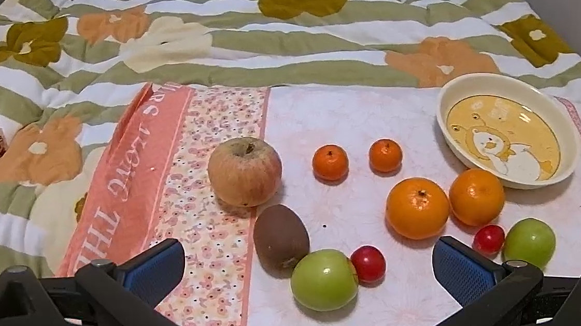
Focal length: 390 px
### Using top-left origin pixel coordinates, which of the red apple or the kiwi has the maximum vertical coordinate?
the kiwi

### If the image is revealed gradually from the bottom up, which of the kiwi or the red apple appears first?
the kiwi

